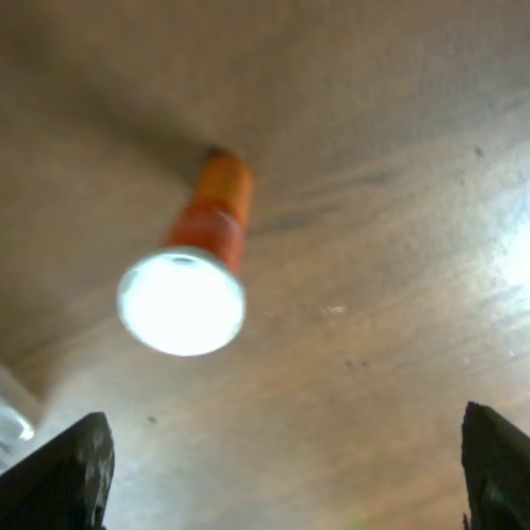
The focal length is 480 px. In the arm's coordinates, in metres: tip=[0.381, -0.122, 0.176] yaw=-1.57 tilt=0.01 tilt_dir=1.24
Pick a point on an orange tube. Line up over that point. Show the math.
Orange tube: pixel (211, 211)
Where the gripper would land: (273, 187)
Gap right in the image: about -0.023 m
Gap up in the image: about 0.013 m (as if seen from straight overhead; perspective puts the point's pixel below the landing spot)
Image right, in the arm's axes = (cos(yaw), sin(yaw)) = (cos(-1.57), sin(-1.57)) = (0.001, -1.000)
Image up, in the arm's axes = (-sin(yaw), cos(yaw)) = (1.000, 0.001)
Move = gap right * image right + gap up * image up = -0.023 * (0.001, -1.000) + 0.013 * (1.000, 0.001) = (0.013, 0.023) m
Goal = tip + move = (0.381, -0.122) + (0.013, 0.023) = (0.394, -0.099) m
Length of the move = sqrt(0.013^2 + 0.023^2) = 0.026 m
Lined up already (within 0.02 m)? 0.026 >= 0.02, so no
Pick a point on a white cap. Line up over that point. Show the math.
White cap: pixel (181, 301)
Where the gripper would land: (273, 187)
Gap right in the image: about -0.025 m
Gap up in the image: about 0.004 m
Image right, in the arm's axes = (cos(yaw), sin(yaw)) = (cos(-1.57), sin(-1.57)) = (0.001, -1.000)
Image up, in the arm's axes = (-sin(yaw), cos(yaw)) = (1.000, 0.001)
Move = gap right * image right + gap up * image up = -0.025 * (0.001, -1.000) + 0.004 * (1.000, 0.001) = (0.004, 0.025) m
Goal = tip + move = (0.381, -0.122) + (0.004, 0.025) = (0.385, -0.097) m
Length of the move = sqrt(0.004^2 + 0.025^2) = 0.025 m
Lined up already (within 0.02 m)? 0.025 >= 0.02, so no
